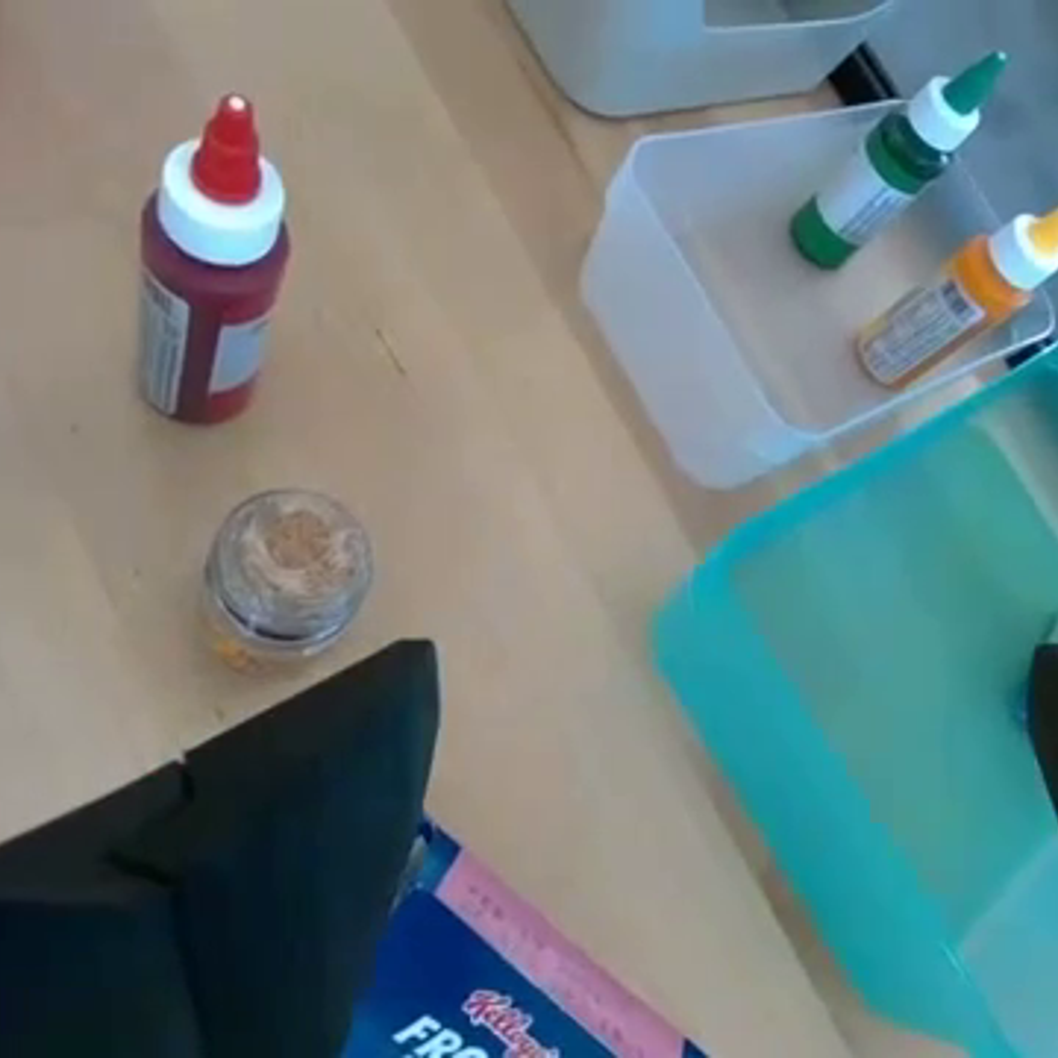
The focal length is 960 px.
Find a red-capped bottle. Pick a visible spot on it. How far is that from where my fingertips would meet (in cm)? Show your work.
Where the fingertips would meet: pixel (747, 685), depth ~ 10.9 cm
Red-capped bottle: pixel (213, 268), depth ~ 23.2 cm
Forward = object depth - fingertip depth = 23.2 - 10.9 = 12.3 cm
Right of the fingertips ~ -11.8 cm
Down from the fingertips ~ -8.0 cm
Straight-line distance = sqrt(forward**2 + right**2 + down**2) = sqrt(12.3**2 + (-11.8)**2 + (-8.0)**2) = 18.8 cm
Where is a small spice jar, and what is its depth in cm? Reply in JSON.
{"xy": [292, 574], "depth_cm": 23.6}
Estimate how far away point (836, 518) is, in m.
0.409
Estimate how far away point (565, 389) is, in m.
0.369
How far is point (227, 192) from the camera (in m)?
0.220
